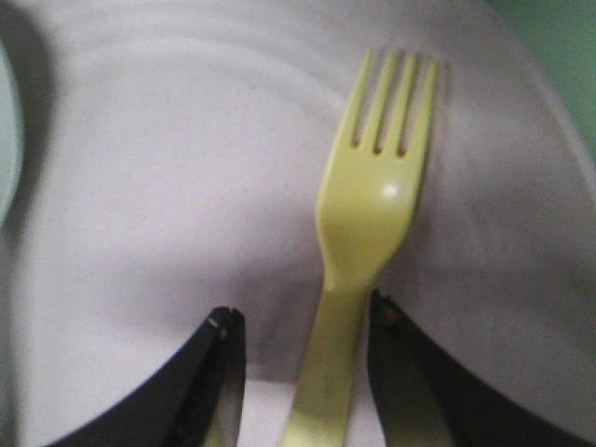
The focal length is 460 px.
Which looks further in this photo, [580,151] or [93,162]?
[93,162]

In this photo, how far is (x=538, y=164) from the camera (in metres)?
0.114

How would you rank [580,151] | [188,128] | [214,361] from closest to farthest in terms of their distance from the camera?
[214,361] → [580,151] → [188,128]

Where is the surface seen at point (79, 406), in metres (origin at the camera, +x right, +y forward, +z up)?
(-0.069, 0.148, -0.062)

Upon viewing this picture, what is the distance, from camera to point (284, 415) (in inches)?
5.60

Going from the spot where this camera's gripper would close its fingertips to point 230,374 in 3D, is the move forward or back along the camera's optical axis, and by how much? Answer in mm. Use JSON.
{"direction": "back", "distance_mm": 19}

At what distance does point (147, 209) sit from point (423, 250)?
81 mm

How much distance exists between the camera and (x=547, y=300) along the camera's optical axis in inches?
4.54

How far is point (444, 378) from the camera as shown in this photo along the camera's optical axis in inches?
3.06

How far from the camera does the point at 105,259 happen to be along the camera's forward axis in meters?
0.141

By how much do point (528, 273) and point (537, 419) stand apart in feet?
0.193

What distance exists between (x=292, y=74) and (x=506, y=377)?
9.9 cm

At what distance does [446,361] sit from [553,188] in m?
0.057

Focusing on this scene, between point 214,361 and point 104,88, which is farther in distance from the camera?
point 104,88

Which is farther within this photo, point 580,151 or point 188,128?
point 188,128

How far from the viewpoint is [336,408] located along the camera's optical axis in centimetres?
13.0

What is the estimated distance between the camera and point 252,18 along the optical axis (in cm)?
12.4

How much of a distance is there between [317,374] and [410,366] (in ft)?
0.173

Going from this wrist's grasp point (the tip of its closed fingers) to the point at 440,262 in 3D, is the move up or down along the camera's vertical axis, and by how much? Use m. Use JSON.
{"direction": "up", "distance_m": 0.018}

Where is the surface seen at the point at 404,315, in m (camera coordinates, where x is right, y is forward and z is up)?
(0.024, 0.103, -0.023)

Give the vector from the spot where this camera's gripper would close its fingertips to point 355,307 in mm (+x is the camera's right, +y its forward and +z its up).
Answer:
(14, 10, 6)

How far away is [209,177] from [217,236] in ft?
0.058

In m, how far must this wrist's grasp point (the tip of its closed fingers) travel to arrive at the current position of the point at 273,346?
0.026

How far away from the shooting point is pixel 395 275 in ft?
0.427

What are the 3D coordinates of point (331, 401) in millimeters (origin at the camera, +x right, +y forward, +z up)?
(10, 130, -53)

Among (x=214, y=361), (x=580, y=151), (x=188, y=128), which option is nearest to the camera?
(x=214, y=361)

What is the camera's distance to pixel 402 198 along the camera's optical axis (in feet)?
0.397
